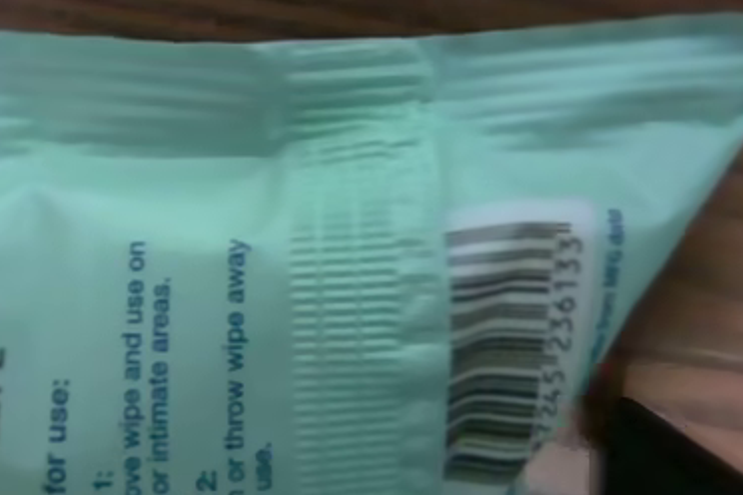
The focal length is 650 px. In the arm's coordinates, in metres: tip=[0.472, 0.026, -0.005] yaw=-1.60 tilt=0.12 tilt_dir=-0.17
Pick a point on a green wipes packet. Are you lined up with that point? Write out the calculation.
Green wipes packet: at (254, 268)
Going straight down, the gripper lands at: (300, 420)
Gap right in the picture ≈ -0.004 m
Gap up in the picture ≈ 0.043 m
Picture right, in the arm's axes = (cos(yaw), sin(yaw)) = (cos(-1.60), sin(-1.60)) = (-0.029, -1.000)
Picture up, in the arm's axes = (-sin(yaw), cos(yaw)) = (1.000, -0.029)
Move = gap right · picture right + gap up · picture up = -0.004 · (-0.029, -1.000) + 0.043 · (1.000, -0.029) = (0.043, 0.003) m
Target = tip + move = (0.472, 0.026) + (0.043, 0.003) = (0.515, 0.029) m
Distance to move = √(0.043² + 0.003²) = 0.043 m
Lined up (within 0.02 m)? 0.043 ≥ 0.02, so no
